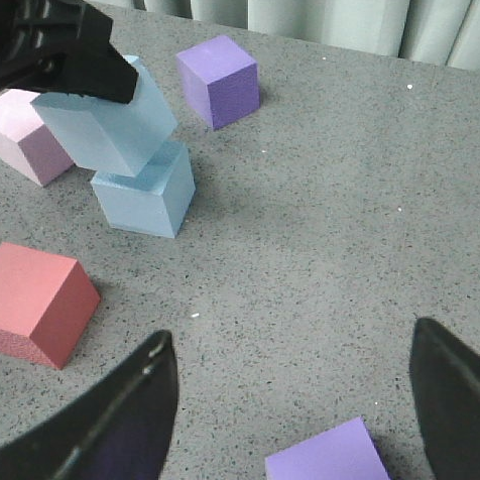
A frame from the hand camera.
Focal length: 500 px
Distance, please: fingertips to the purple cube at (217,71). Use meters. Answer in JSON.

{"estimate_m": 0.420}

